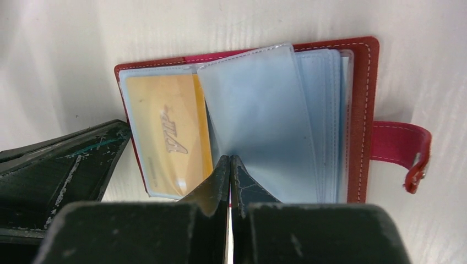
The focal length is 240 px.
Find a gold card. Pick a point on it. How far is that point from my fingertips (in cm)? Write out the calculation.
Where the fingertips would meet: at (229, 159), depth ≈ 15.0 cm
Gold card: at (169, 116), depth ≈ 15.1 cm
Ahead = object depth - fingertip depth = 15.1 - 15.0 = 0.1 cm
Right of the fingertips ≈ -3.8 cm
Down from the fingertips ≈ -2.7 cm
Total distance = √(ahead² + right² + down²) = √(0.1² + (-3.8)² + (-2.7)²) = 4.7 cm
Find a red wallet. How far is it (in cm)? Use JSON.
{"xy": [393, 142], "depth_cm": 11.9}
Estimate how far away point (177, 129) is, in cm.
15.2
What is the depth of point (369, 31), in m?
0.109
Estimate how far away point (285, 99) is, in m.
0.122
